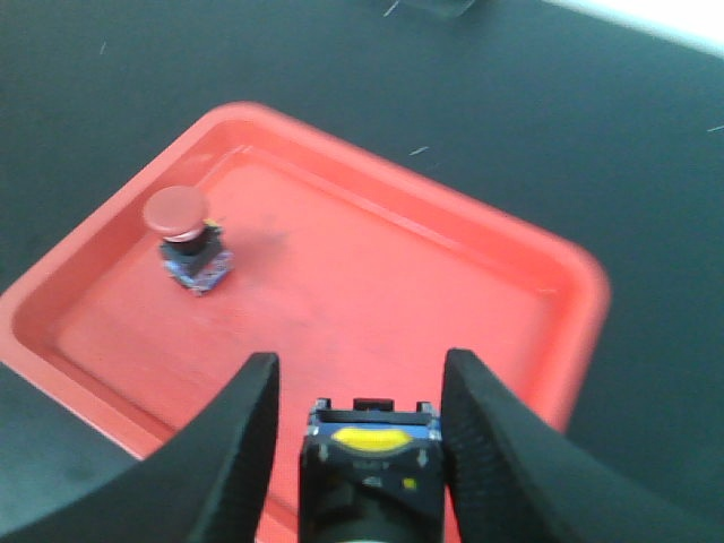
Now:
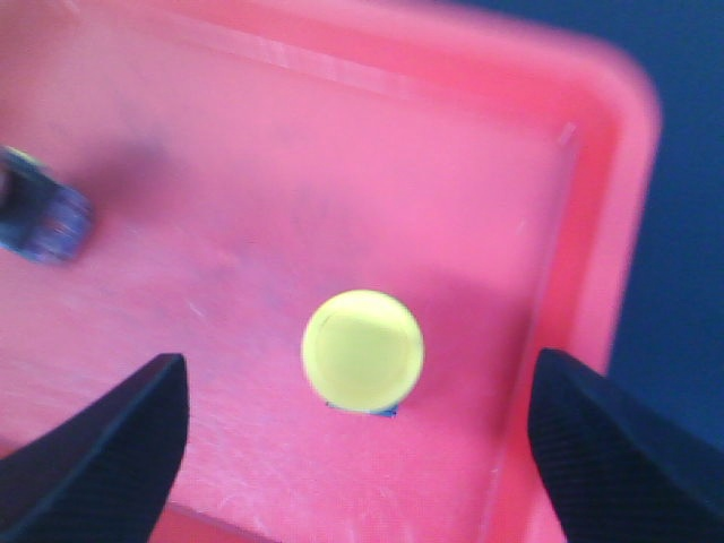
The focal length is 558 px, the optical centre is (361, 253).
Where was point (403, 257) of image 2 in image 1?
[425, 344]
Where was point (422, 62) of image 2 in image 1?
[462, 226]
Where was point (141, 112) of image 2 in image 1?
[274, 217]
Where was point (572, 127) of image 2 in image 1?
[552, 287]
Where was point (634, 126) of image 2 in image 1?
[590, 293]
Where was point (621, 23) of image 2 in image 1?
[596, 235]
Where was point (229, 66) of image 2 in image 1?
[336, 202]
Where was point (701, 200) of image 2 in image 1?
[634, 357]
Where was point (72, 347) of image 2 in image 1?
[194, 348]
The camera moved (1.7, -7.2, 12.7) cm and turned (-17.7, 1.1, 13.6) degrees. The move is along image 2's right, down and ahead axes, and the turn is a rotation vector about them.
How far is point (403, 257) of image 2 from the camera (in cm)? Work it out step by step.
Match in image 1: (425, 344)
Lens distortion: small
Corrected for the turn = (425, 344) rotated by (17.7, -1.1, -13.6) degrees = (413, 155)
Disparity in y = 155 − 257 = -102 px
Pixels from centre = 155 − 253 = -98 px
Depth = (focal length × move down − pixels from centre × move ahead) ÷ disparity = (558 × (-7.2) − (-98) × 12.7) ÷ (-102) = (-4017.6 − (-1244.6)) ÷ (-102) = -2773 ÷ (-102) = 27.2 cm
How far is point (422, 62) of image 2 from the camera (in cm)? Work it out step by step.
Match in image 1: (462, 226)
Lens distortion: small
Corrected for the turn = (462, 226) rotated by (17.7, -1.1, -13.6) degrees = (427, 23)
Disparity in y = 23 − 62 = -39 px
Pixels from centre = 23 − 253 = -230 px
Depth = (focal length × move down − pixels from centre × move ahead) ÷ disparity = (558 × (-7.2) − (-230) × 12.7) ÷ (-39) = (-4017.6 − (-2921)) ÷ (-39) = -1096.6 ÷ (-39) = 28.1 cm
